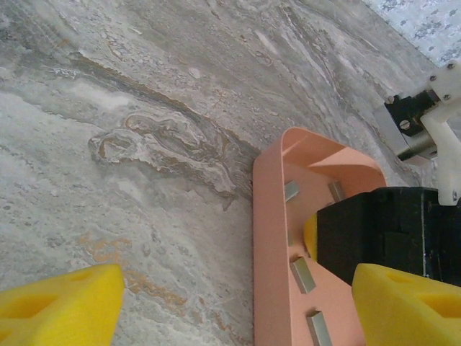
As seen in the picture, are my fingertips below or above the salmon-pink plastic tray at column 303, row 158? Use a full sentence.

The fingertips appear below the salmon-pink plastic tray at column 303, row 158 in the picture.

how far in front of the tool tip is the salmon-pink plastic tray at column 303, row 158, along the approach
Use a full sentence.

In the pointing direction, the distance still to close between the jaws and the salmon-pink plastic tray is 16.6cm.

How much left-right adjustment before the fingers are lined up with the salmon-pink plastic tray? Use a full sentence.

Laterally, the salmon-pink plastic tray lies away from the gripper tips by 5.9cm right.

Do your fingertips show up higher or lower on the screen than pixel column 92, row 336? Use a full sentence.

The fingertips are higher in the 2D image.

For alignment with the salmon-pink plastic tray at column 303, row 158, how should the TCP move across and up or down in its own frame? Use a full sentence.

To center the salmon-pink plastic tray at column 303, row 158 on the tool axis, the gripper moves 5.9cm right and 2.5cm down.

